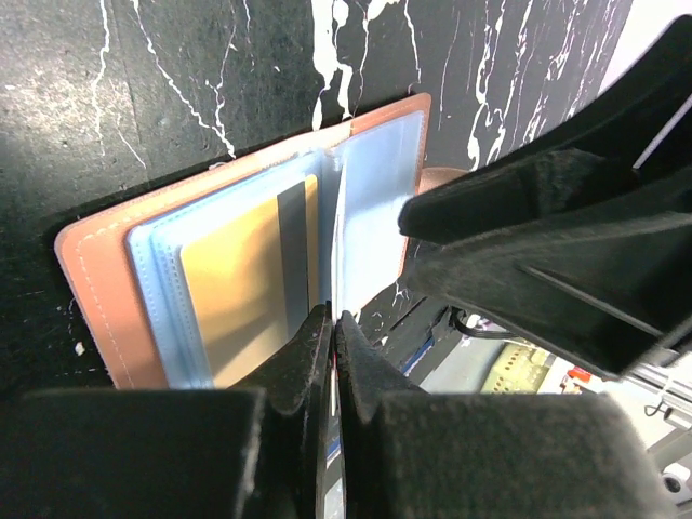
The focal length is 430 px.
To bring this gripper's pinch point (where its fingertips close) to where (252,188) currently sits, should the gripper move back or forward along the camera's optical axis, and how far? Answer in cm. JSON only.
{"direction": "back", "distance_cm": 2.7}

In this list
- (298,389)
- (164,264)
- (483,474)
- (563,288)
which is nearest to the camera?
(483,474)

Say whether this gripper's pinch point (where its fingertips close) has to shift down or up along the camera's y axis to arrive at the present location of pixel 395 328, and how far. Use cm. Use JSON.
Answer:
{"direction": "down", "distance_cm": 2.7}

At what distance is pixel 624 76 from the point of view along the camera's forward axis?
15.3 centimetres

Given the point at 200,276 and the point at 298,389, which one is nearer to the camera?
the point at 298,389

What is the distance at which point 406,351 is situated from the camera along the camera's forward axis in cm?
33.4

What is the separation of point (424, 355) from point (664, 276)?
0.256 m

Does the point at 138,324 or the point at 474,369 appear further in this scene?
the point at 474,369

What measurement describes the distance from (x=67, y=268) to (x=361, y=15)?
11.7 cm

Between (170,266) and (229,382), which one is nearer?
(170,266)

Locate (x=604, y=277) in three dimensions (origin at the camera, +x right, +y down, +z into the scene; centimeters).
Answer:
(8.5, 0.5, 13.4)

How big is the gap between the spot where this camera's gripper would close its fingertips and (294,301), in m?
0.017

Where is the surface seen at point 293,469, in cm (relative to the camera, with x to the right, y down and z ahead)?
(-0.6, 2.7, 5.5)

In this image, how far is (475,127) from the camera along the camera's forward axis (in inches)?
10.09

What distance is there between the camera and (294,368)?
90mm

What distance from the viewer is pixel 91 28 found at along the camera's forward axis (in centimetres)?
8.2

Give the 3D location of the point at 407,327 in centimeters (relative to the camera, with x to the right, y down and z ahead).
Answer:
(5.1, 4.8, 31.4)

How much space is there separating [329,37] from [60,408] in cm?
13.0

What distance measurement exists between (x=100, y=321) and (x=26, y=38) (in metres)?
0.061

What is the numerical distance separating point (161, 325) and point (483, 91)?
0.220m

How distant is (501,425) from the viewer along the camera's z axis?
32 millimetres

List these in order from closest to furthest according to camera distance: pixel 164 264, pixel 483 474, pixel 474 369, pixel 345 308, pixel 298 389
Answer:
pixel 483 474 → pixel 298 389 → pixel 164 264 → pixel 345 308 → pixel 474 369

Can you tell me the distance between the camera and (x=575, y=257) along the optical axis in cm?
13.1

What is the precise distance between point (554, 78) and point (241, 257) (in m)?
0.340

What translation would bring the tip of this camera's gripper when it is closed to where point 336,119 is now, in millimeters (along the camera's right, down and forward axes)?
(1, -70, 2)

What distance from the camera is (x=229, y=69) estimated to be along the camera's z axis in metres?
0.109

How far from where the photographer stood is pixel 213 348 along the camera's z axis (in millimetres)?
132
